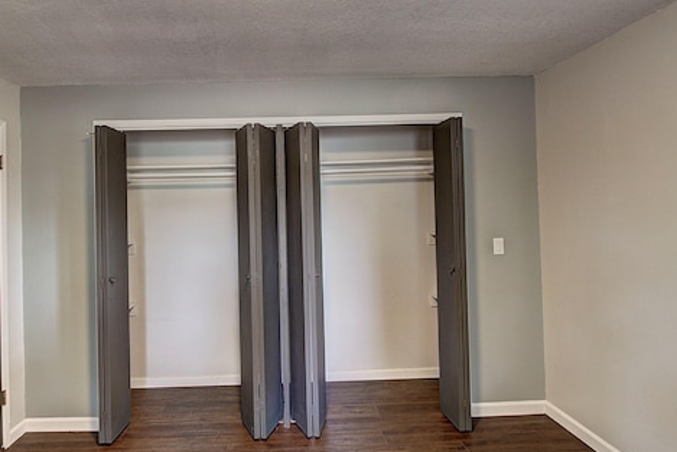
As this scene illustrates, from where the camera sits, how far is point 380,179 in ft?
12.0

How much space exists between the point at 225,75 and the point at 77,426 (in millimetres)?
2540

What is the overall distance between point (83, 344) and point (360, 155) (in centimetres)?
247

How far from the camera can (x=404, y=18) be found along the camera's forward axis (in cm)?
206

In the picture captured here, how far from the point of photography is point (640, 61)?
233 cm

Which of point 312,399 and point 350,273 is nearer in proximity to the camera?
point 312,399

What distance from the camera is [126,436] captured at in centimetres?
273

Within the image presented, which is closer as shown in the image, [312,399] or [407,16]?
[407,16]

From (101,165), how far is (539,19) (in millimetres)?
2505

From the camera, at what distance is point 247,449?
2627 mm

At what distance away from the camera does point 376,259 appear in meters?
3.72

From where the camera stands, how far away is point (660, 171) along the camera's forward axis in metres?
2.25

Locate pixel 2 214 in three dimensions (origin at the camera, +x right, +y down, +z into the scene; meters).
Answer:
(-2.12, -0.07, 2.52)

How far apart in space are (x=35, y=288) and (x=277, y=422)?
6.11 ft

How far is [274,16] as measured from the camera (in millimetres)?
1955

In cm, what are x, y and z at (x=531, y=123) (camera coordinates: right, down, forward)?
(132, -71, 316)

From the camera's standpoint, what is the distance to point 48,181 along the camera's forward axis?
2731 millimetres

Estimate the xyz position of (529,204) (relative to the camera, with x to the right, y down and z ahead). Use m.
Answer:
(1.30, -0.15, 3.18)

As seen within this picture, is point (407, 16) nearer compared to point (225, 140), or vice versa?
point (407, 16)

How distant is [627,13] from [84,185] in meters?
3.21

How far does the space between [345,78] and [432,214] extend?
1.39 m

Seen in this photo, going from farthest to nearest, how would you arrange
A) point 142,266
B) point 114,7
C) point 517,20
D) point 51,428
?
point 142,266 > point 51,428 > point 517,20 > point 114,7

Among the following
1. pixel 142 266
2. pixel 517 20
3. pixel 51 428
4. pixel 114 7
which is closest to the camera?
pixel 114 7
